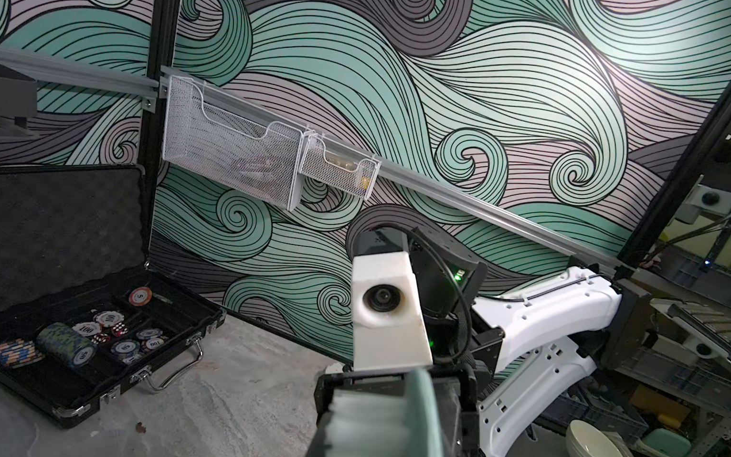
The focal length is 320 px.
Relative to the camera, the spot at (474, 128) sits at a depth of 64.9 cm.
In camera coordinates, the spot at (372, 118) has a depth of 67.4 cm.
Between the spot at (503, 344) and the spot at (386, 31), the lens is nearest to the spot at (503, 344).
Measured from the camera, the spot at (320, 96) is 67.9 cm away.
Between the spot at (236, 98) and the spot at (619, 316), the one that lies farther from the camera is the spot at (236, 98).
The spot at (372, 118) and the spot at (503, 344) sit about 50.0 cm from each other.
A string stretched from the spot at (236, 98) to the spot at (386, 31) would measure 31.7 cm.
